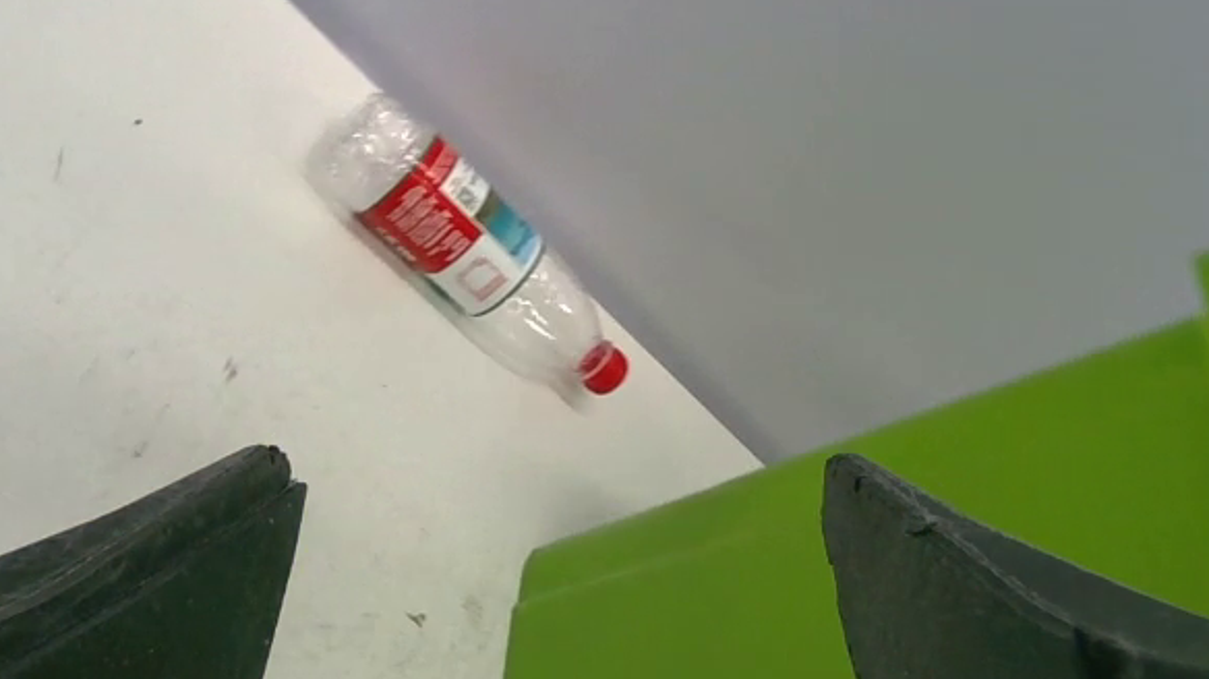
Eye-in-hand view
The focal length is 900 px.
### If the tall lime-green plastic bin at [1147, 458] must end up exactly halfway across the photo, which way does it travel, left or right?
Left.

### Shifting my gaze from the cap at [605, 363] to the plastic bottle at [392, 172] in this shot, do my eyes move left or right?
Left.

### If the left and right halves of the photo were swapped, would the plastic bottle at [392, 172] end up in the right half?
Yes.

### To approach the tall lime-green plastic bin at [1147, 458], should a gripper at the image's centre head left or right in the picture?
Right.

